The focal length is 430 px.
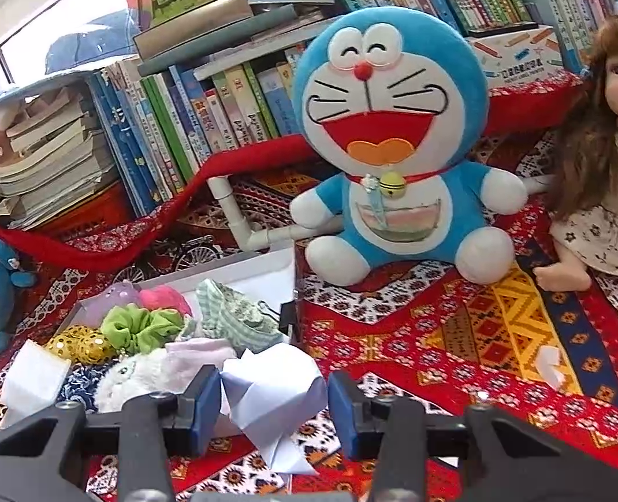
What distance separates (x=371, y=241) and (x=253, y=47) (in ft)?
0.92

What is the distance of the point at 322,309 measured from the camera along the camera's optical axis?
400mm

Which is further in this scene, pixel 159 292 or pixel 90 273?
pixel 90 273

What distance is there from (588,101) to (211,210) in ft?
1.57

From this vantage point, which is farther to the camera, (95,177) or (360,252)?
(95,177)

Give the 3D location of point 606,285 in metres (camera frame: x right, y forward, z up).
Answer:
(0.254, 0.301, -0.025)

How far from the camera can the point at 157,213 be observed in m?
0.55

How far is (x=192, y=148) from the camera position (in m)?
0.55

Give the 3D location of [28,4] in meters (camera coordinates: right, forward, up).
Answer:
(-0.533, 0.607, 0.496)

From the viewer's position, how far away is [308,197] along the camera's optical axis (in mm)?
427

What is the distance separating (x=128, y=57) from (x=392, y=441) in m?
0.59

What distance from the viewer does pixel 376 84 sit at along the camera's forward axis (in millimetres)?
312

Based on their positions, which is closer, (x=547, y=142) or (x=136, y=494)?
(x=136, y=494)

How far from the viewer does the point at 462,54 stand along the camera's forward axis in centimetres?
29.5

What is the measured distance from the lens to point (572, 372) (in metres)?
0.25

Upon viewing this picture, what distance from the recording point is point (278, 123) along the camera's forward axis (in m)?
0.55

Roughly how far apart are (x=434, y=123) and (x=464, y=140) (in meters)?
0.03

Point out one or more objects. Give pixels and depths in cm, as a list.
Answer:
- green scrunchie (134, 330): 38.6 cm
- Doraemon plush (394, 148): 33.7 cm
- crumpled white paper wad (273, 397): 13.5 cm
- red patterned cloth (538, 356): 26.5 cm
